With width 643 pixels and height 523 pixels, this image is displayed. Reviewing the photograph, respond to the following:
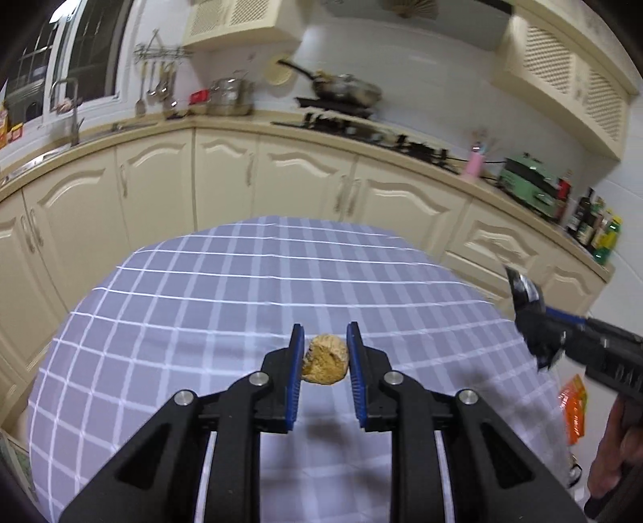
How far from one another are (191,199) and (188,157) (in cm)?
23.8

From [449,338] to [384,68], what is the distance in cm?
138.1

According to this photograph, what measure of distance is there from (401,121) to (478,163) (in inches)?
18.42

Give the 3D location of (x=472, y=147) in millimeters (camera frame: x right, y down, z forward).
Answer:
(729, -600, 945)

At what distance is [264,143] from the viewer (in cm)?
87.0

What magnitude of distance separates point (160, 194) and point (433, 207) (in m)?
1.161

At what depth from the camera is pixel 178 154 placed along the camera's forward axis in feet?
3.075

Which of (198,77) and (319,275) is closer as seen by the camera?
(319,275)

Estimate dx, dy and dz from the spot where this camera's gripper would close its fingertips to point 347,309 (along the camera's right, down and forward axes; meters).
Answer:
(0.025, 0.006, 0.117)

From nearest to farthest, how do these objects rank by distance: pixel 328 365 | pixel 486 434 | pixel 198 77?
pixel 486 434, pixel 328 365, pixel 198 77

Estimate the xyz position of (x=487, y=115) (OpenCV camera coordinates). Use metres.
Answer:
(0.851, -0.799, 0.885)

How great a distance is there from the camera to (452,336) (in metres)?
0.238

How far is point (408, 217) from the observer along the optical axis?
81.2 cm

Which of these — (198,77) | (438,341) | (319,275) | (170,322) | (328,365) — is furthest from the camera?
(198,77)

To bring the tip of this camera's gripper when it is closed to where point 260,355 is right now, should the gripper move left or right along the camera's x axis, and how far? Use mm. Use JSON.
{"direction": "left", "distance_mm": 51}

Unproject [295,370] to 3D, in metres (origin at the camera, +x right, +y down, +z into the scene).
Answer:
(-0.011, 0.039, 0.091)

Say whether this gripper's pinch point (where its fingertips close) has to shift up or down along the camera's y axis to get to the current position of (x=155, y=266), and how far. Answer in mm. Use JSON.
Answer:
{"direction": "up", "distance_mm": 38}

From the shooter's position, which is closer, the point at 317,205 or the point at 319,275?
the point at 319,275

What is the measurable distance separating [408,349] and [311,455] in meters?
0.133

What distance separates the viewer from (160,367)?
15.3cm

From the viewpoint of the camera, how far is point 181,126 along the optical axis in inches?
34.13

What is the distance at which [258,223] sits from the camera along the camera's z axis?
1.165 ft

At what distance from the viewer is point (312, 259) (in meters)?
0.305

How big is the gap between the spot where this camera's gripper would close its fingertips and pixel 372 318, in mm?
124

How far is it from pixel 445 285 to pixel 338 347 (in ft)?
0.840

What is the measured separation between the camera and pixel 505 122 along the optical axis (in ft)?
2.802
